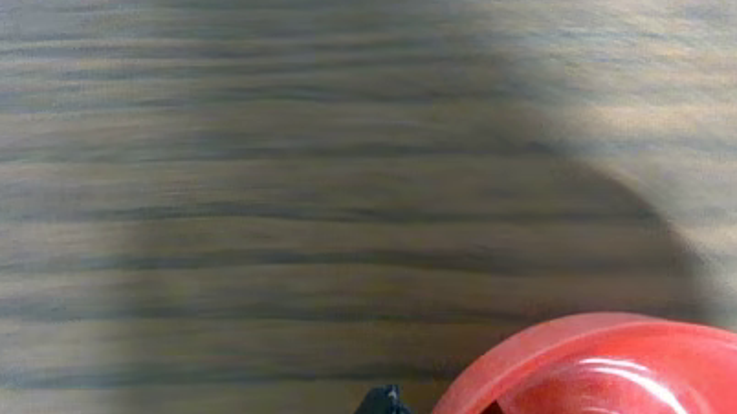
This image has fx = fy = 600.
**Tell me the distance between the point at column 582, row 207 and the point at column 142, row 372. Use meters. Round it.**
About 0.08 m

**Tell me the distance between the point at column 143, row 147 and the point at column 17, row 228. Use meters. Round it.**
About 0.03 m

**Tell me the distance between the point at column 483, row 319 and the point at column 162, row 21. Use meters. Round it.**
About 0.08 m

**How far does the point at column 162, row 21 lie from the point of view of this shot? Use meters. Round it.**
About 0.12 m

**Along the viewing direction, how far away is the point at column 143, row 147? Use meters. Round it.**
About 0.11 m

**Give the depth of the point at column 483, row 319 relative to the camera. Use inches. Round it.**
About 4 in

